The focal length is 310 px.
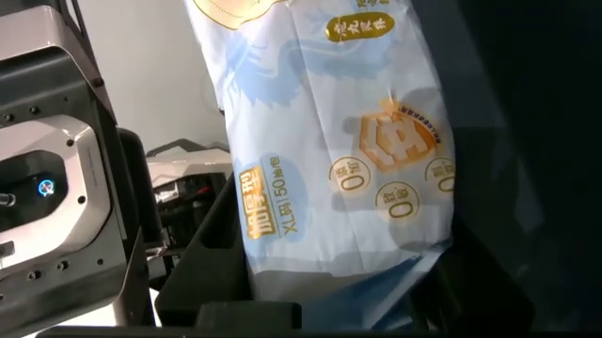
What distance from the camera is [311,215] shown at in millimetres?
81

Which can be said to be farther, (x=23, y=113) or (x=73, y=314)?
(x=23, y=113)

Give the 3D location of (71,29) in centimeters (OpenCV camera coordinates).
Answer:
(-27.0, -16.5, 36.3)

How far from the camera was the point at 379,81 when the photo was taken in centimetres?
8.4

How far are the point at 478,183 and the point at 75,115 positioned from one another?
397mm

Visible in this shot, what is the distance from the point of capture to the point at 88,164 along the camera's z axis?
320 mm

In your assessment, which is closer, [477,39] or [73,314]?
[477,39]

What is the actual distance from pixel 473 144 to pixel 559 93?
5.4cm

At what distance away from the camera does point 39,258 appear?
301 millimetres

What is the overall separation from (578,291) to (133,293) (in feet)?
1.118

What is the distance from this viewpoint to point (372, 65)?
85mm

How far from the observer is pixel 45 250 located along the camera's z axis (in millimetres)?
296

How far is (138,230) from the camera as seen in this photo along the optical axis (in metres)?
0.342

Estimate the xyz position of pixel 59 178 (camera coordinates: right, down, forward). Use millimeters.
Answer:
(-246, 10, 315)

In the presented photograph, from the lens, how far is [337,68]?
0.276 feet

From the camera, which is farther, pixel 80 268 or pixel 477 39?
pixel 80 268

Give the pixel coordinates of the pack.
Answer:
(328,161)

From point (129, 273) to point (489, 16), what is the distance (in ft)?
1.192
